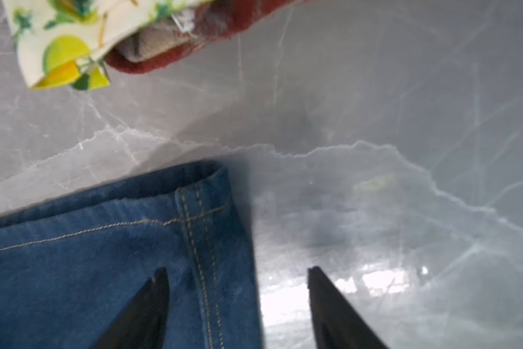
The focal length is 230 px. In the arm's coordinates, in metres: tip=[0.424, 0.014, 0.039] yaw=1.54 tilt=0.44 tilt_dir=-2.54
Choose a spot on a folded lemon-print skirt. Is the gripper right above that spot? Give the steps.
Folded lemon-print skirt: pixel (69, 7)
Going straight down, the gripper lands at: (247, 250)
Gap right in the picture ≈ -0.034 m
Gap up in the picture ≈ 0.088 m
Picture right, in the arm's axes = (cos(yaw), sin(yaw)) = (cos(1.54), sin(1.54)) = (0.031, 1.000)
Picture up, in the arm's axes = (-sin(yaw), cos(yaw)) = (-1.000, 0.031)
Move = gap right · picture right + gap up · picture up = -0.034 · (0.031, 1.000) + 0.088 · (-1.000, 0.031) = (-0.089, -0.031) m
Target = tip + move = (0.424, 0.014) + (-0.089, -0.031) = (0.335, -0.017) m
Length of the move = √((-0.089)² + (-0.031)²) = 0.094 m
Lined up (within 0.02 m)? 0.094 ≥ 0.02, so no
